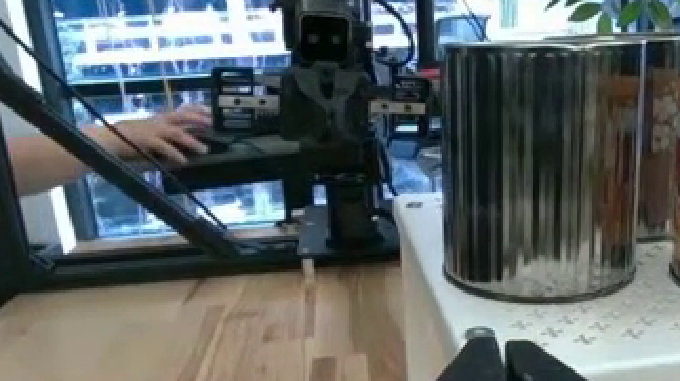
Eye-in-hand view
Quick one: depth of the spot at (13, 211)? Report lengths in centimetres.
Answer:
75.9 centimeters
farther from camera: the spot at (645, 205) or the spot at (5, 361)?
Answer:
the spot at (5, 361)
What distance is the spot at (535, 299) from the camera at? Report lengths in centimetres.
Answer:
23.0 centimeters
